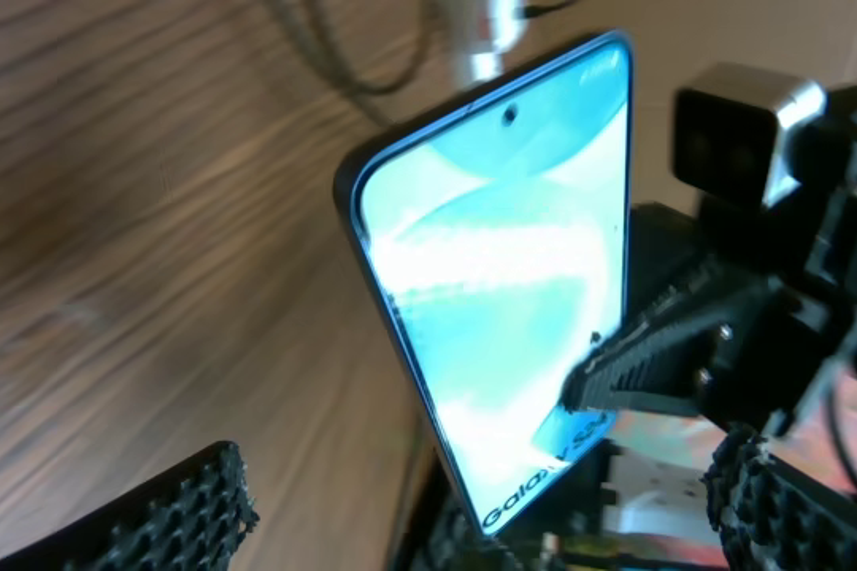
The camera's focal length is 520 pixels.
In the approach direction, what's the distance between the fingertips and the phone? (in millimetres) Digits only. 33
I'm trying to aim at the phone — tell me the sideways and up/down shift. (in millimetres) right by 5, up by 42
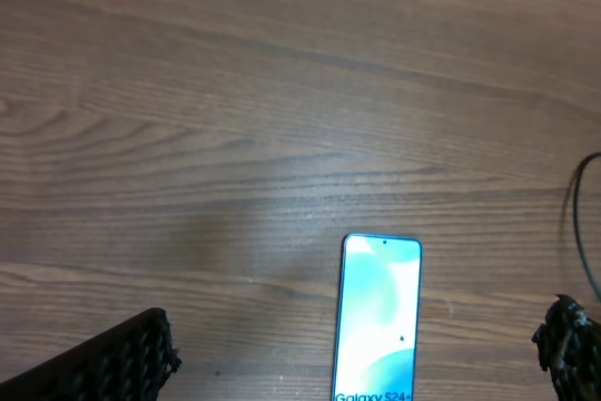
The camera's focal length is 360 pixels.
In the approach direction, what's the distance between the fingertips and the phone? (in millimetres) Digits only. 180
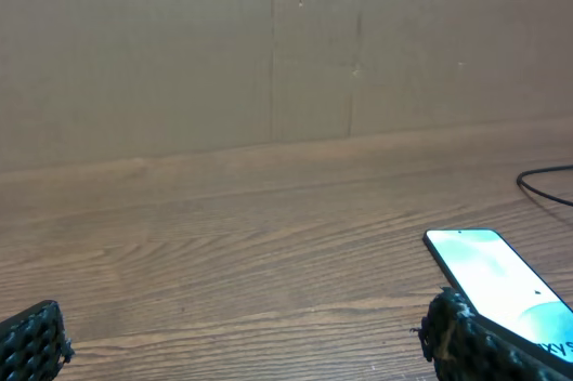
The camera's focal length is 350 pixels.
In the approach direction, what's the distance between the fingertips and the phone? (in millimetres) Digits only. 161
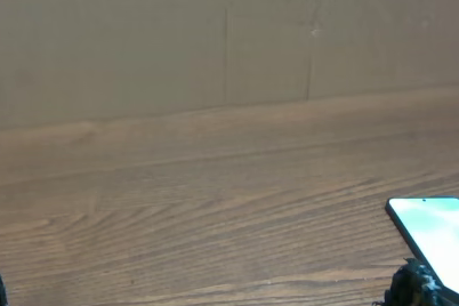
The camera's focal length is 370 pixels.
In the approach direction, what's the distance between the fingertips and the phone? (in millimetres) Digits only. 184
